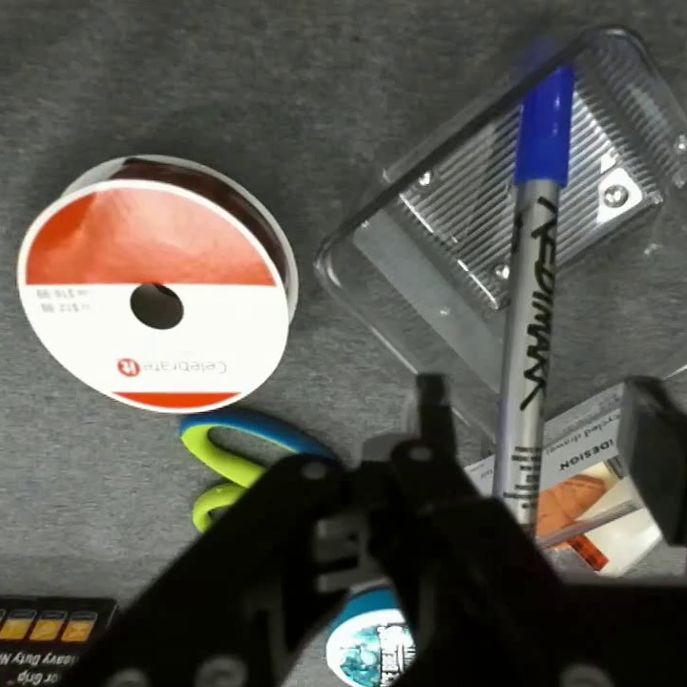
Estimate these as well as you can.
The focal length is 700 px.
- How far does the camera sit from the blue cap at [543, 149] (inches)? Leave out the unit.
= 8.5
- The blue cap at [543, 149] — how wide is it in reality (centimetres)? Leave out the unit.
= 1.6
